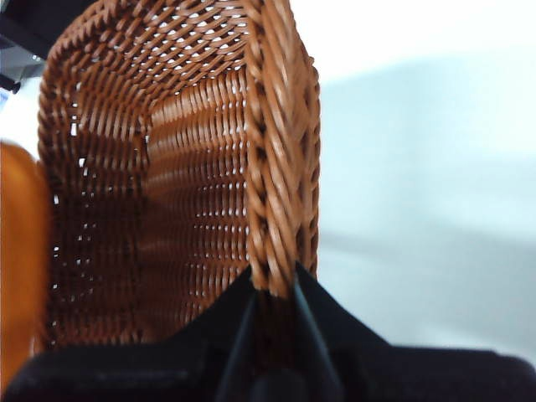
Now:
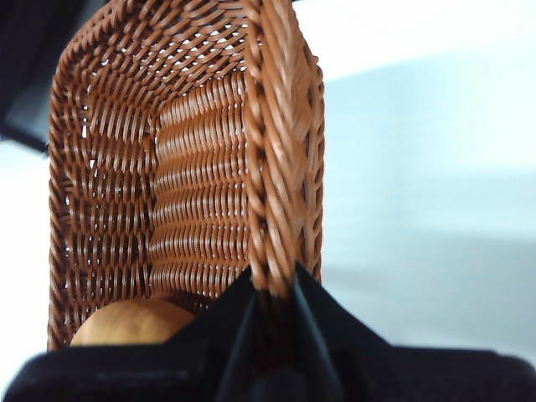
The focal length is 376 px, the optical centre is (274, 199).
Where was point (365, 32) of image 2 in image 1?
out of view
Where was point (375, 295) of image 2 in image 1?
[458, 256]
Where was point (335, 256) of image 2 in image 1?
[413, 212]
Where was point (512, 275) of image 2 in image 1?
out of view
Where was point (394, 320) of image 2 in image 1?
[478, 284]
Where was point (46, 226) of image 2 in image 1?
hidden
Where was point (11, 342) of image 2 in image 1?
hidden
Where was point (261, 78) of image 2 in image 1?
moved
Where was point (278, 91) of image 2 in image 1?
moved
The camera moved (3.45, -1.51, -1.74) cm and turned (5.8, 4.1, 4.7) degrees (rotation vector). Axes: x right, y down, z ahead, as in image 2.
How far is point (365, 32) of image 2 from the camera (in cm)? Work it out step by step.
In image 1: out of view, so can't triangulate
Depth by eye ≈ 36.1 cm
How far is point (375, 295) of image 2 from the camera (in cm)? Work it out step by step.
In image 1: (458, 256)
Lens distortion: small
Corrected for the turn = (458, 256) rotated by (-5.8, -4.1, -4.7) degrees = (434, 279)
Shift in x = 434 - 375 = 59 px
Pixels from centre = 434 - 274 = 160 px
Depth = (focal length · move right - pixels from centre · move ahead) / shift = (376 · 3.45 - 160 · (-1.74)) / 59 = (1297.2 - (-278.4)) / 59 = 1575.6 / 59 = 26.7 cm
